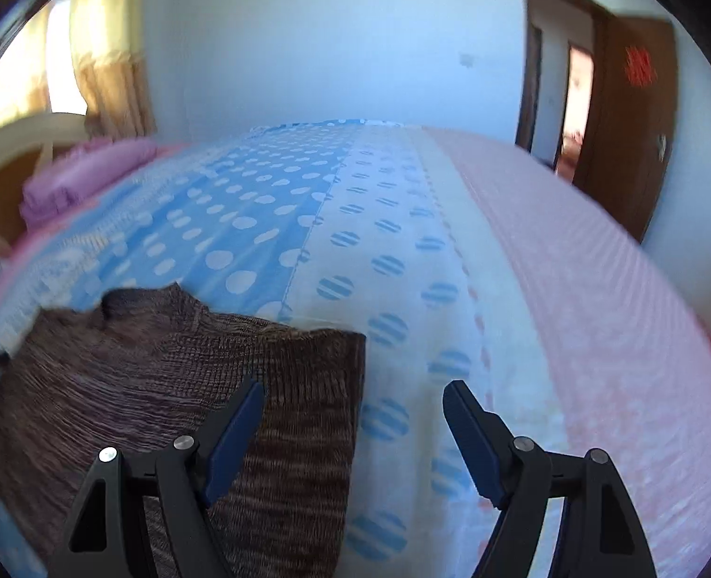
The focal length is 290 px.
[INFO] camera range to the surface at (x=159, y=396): 154 millimetres.
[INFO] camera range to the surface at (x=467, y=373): 177 millimetres.
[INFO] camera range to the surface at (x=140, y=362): 175 millimetres.
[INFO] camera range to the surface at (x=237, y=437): 78 millimetres.
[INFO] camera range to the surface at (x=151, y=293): 241 millimetres.
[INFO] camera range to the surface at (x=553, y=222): 374 millimetres.
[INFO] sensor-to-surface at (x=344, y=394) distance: 157 millimetres.
